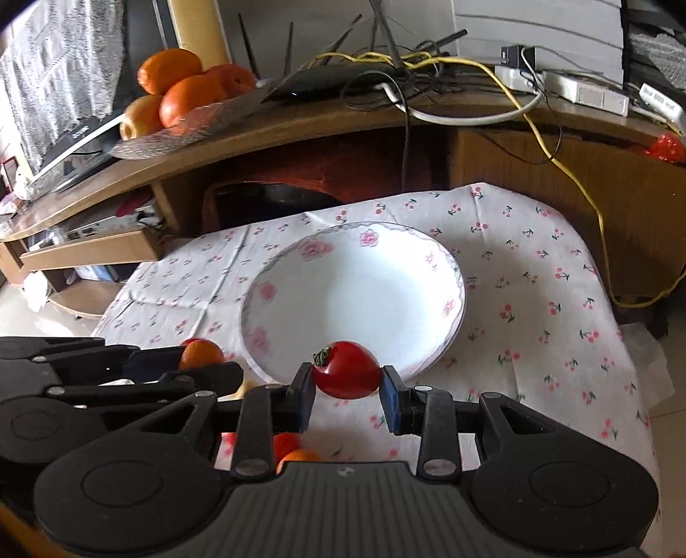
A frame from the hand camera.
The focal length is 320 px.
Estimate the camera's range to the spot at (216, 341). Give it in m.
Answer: 0.287
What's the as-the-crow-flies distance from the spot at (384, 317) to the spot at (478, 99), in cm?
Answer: 26.9
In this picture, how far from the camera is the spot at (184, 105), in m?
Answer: 0.277
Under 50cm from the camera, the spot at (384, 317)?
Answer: Yes.
